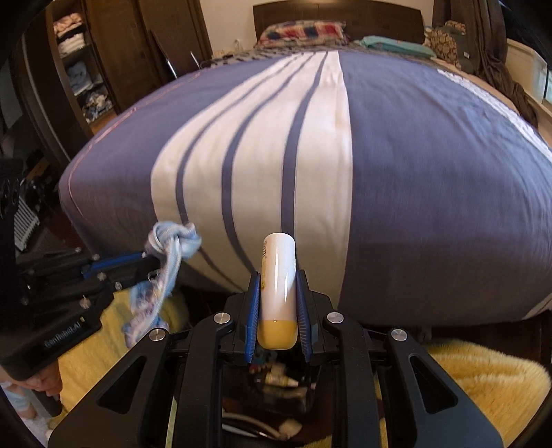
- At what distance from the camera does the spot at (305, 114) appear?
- Around 7.2 in.
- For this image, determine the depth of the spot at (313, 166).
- Around 5.9 in.
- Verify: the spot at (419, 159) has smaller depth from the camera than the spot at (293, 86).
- Yes.
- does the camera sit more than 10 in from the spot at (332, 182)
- No.
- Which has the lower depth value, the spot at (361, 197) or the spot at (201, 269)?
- The spot at (361, 197).
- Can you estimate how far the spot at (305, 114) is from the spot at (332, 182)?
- Around 3.4 in.
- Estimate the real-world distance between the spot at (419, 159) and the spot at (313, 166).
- Around 3.4 in.
